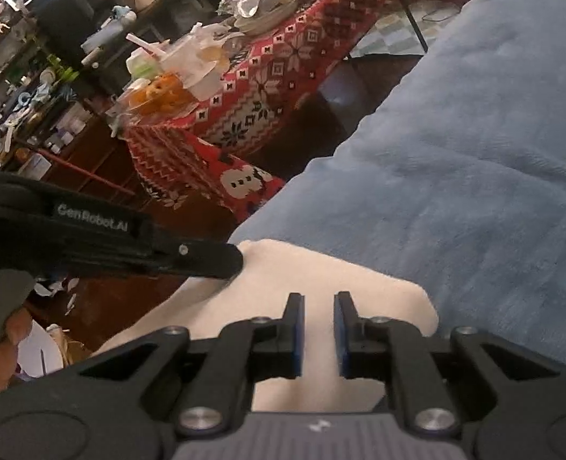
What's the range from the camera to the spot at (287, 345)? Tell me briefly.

The camera is 0.09 m from the spot at (287, 345).

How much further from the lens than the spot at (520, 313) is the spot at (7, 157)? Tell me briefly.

Estimated 2.14 m.

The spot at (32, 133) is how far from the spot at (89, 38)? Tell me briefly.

Around 0.77 m, point to point.

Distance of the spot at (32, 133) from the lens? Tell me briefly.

The depth is 2.35 m.

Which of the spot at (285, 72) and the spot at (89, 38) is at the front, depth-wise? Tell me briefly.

The spot at (285, 72) is closer.

